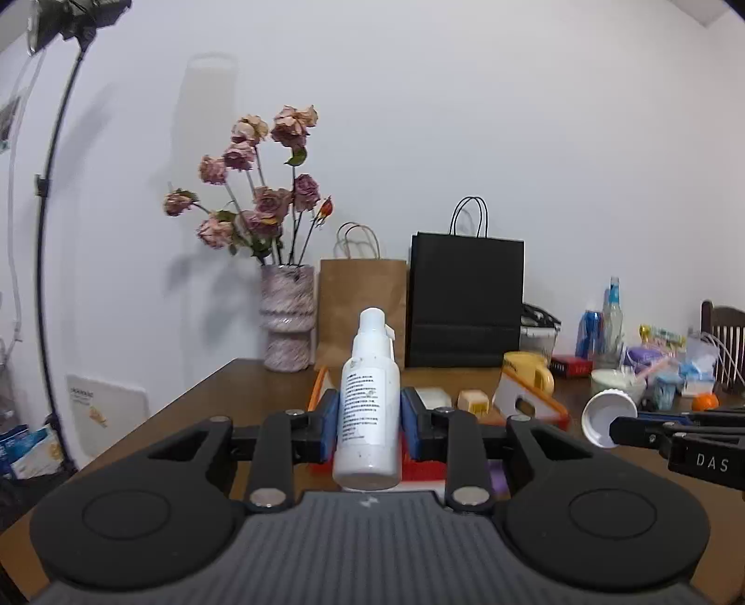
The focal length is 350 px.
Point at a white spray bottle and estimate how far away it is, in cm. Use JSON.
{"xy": [368, 454], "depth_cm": 11.8}
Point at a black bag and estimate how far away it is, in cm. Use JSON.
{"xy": [464, 305], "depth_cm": 75.0}
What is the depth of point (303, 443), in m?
0.10
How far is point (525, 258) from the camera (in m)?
0.85
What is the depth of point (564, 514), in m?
0.05
